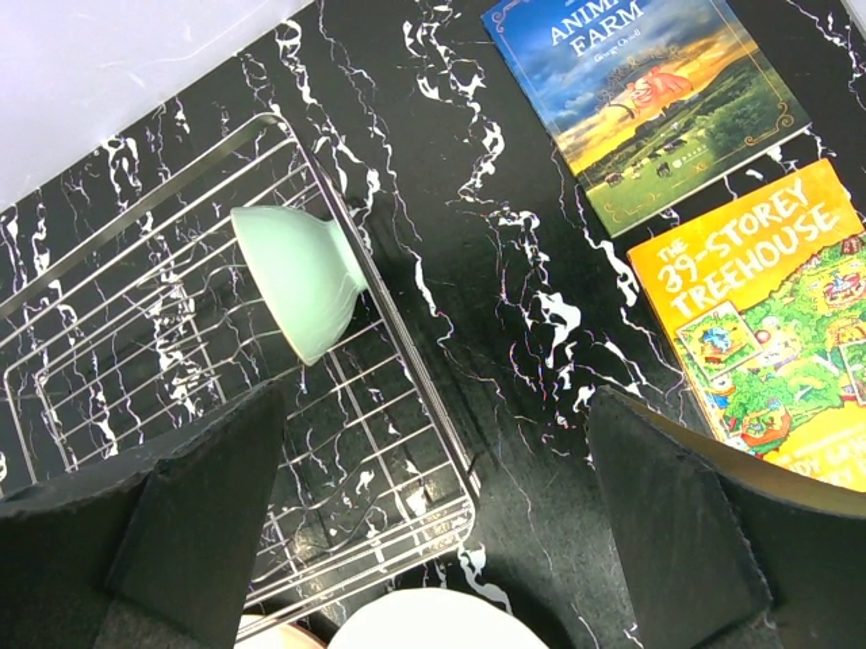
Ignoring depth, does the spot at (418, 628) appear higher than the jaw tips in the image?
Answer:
No.
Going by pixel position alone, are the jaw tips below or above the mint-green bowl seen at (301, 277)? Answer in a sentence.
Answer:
In the frame, the jaw tips are below the mint-green bowl seen at (301, 277).
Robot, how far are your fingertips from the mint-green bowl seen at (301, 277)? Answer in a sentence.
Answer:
The mint-green bowl seen at (301, 277) sits 206 millimeters from the gripper's fingertips.
